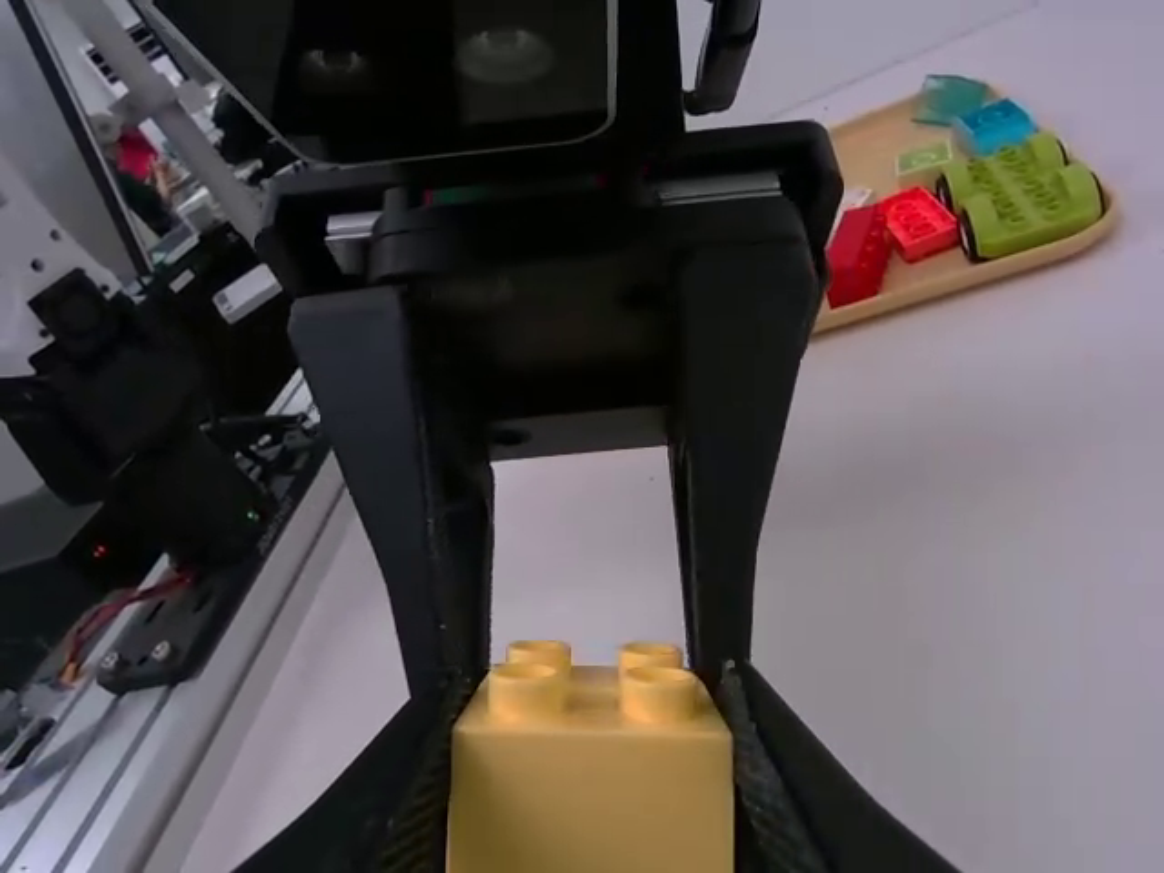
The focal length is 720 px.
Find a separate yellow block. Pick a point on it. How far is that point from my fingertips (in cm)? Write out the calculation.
Where the fingertips would meet: at (589, 706), depth ≈ 9.5 cm
Separate yellow block: at (588, 768), depth ≈ 7.8 cm
Forward = object depth − fingertip depth = 7.8 − 9.5 = -1.7 cm
Right of the fingertips ≈ 0.0 cm
Down from the fingertips ≈ 0.1 cm
Total distance = √(forward² + right² + down²) = √((-1.7)² + 0.0² + 0.1²) = 1.7 cm
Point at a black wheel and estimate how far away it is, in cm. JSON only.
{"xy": [968, 237], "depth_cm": 37.4}
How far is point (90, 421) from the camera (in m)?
0.334
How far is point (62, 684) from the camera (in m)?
0.403
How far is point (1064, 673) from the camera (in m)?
0.218
